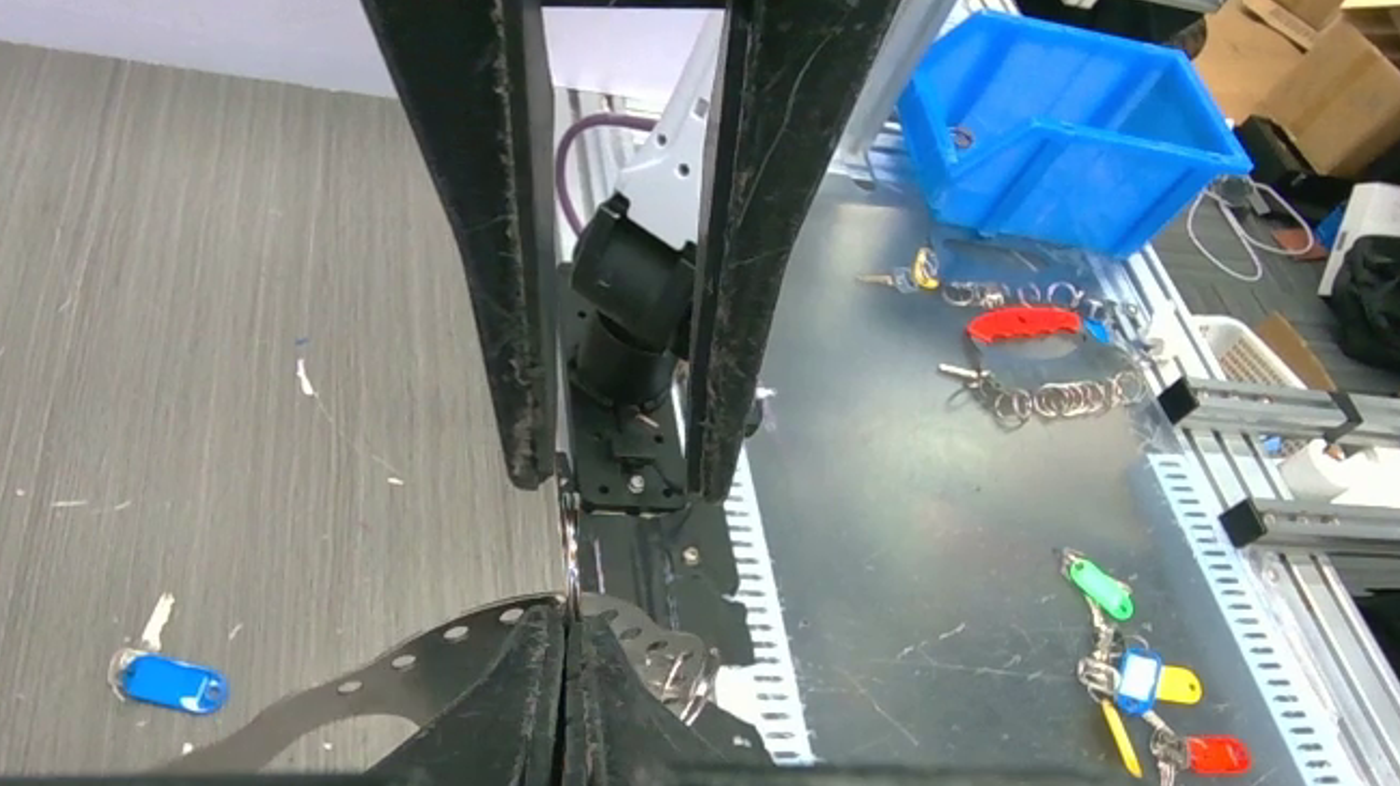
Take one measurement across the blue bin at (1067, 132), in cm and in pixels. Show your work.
Actual size ≈ 27.2 cm
Opposite edges: (899, 103), (1234, 174)
Size in the image = √((1234 - 899)² + (174 - 103)²) = 342 px
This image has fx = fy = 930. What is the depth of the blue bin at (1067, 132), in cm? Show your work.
Distance = focal length · actual size / size in the image = 930 · 27.2 / 342 = 74.0 cm
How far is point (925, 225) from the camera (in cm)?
78.9
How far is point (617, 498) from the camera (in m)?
0.559
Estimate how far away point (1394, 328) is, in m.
2.272
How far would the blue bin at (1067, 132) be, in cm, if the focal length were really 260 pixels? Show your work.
Distance = focal length · actual size / size in the image = 260 · 27.2 / 342 = 20.7 cm
